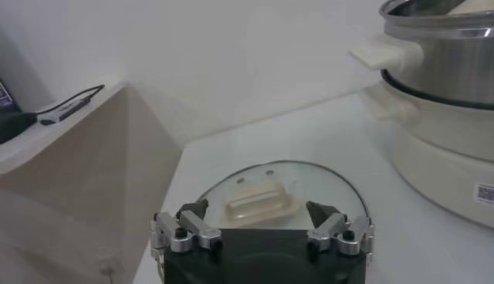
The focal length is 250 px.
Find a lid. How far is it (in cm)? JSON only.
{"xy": [258, 199], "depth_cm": 34.9}
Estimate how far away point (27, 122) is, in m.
0.443
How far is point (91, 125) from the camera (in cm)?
67.7
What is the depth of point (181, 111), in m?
0.651
